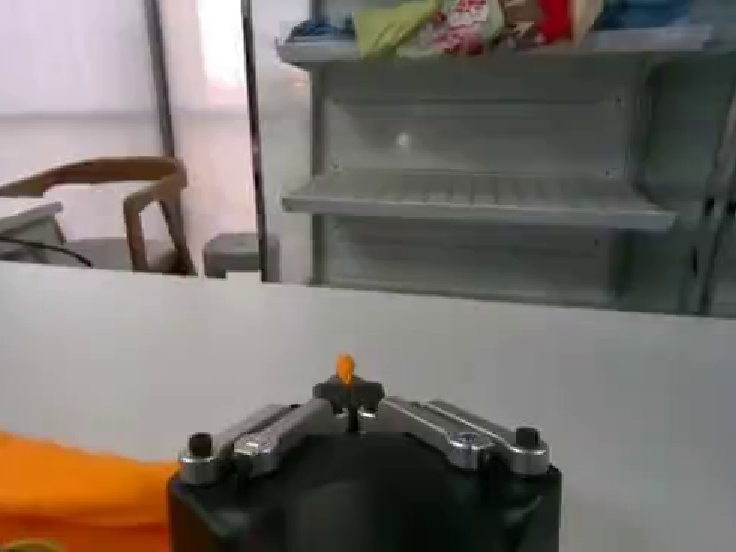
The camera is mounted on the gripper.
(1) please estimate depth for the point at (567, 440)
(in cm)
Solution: 33.3
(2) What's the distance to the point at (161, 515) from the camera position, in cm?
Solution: 24.7
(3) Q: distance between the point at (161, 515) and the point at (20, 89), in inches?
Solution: 96.0
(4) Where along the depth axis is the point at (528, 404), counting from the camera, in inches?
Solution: 14.4
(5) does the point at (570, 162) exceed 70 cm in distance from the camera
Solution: yes
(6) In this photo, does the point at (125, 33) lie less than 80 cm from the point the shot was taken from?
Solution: no
